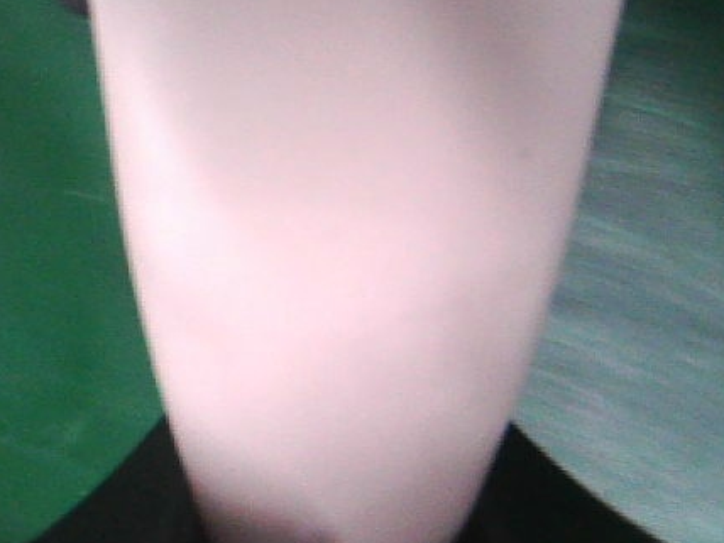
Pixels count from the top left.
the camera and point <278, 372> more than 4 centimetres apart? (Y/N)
Y
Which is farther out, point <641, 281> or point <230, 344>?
Point <641, 281>.
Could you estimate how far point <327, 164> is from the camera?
The camera is 7.1 centimetres from point <327, 164>.
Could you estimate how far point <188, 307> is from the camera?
Point <188, 307> sits about 8.2 centimetres away.
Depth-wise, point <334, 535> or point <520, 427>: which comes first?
Going with point <334, 535>.
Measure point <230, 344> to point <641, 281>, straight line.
Around 8.4 centimetres, point to point.
